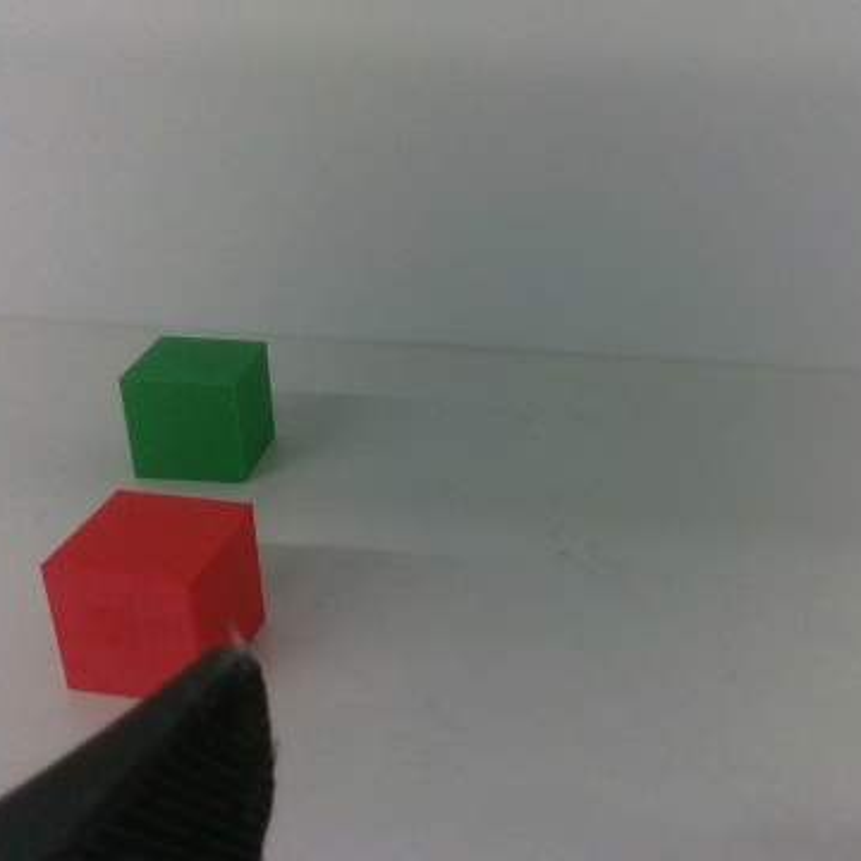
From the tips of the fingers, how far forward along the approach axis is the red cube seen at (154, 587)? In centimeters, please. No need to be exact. 20 cm
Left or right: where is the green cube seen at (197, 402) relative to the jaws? left
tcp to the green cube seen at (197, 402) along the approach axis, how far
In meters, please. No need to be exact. 0.36 m
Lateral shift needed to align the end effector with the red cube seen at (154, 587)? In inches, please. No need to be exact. 5 in to the left
